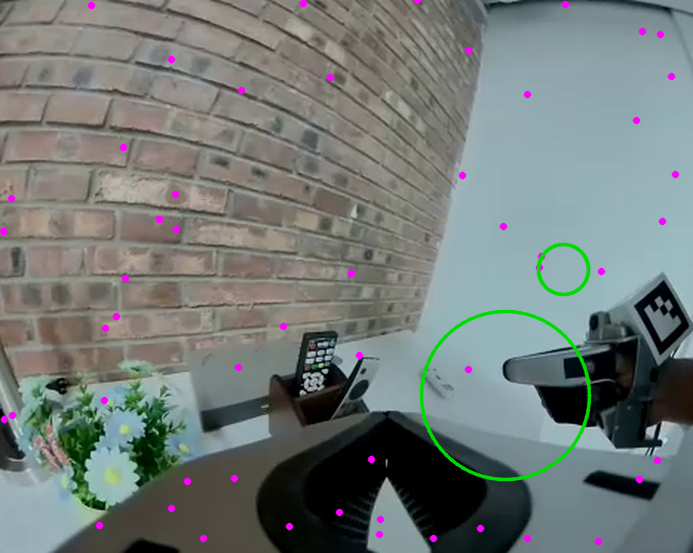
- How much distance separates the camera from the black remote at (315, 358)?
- 282 millimetres.
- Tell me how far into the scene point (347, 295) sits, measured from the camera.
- 677 millimetres.
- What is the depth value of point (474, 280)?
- 842 millimetres.
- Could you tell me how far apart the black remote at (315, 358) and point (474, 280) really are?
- 807 millimetres.
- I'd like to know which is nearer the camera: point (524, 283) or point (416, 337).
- Point (524, 283).
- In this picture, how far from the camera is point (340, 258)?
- 624 millimetres.
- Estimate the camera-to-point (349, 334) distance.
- 721 millimetres.
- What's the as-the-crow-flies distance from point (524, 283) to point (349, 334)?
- 686 millimetres.
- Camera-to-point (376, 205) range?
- 657 millimetres.
